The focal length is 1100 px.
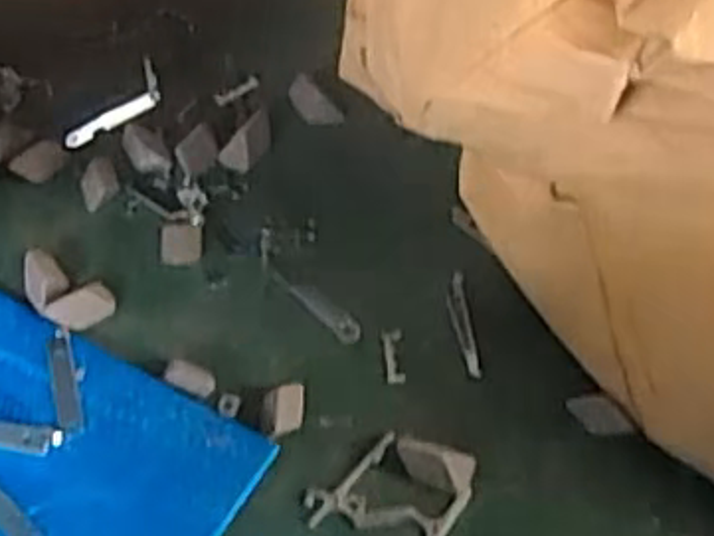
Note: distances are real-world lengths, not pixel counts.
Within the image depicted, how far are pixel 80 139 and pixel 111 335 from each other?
0.400 feet

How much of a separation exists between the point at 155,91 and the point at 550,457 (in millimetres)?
279

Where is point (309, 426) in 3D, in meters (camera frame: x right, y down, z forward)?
(-0.021, 0.070, 0.487)

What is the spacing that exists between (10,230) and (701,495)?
34.6cm

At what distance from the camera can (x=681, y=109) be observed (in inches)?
16.31

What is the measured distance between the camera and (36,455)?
477mm

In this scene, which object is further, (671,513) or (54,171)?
(54,171)

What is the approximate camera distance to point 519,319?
512mm

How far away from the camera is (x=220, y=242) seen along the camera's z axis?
21.26 inches

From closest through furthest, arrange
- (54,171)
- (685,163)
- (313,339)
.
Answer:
(685,163), (313,339), (54,171)

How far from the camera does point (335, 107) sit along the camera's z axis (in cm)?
58.3

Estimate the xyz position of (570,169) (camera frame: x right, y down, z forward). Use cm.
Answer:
(9.2, -4.3, 47.3)

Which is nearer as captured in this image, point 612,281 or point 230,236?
point 612,281

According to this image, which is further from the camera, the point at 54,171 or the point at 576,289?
the point at 54,171

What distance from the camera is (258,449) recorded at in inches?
18.02

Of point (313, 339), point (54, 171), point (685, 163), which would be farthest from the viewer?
point (54, 171)

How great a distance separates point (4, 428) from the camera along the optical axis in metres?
0.485

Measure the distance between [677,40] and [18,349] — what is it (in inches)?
12.57

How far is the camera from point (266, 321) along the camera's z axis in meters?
0.516

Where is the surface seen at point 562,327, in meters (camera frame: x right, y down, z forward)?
(0.092, 0.027, 0.495)

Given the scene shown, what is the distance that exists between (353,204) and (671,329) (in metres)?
0.172

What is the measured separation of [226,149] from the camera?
0.565 metres

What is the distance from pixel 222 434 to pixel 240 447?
0.036ft
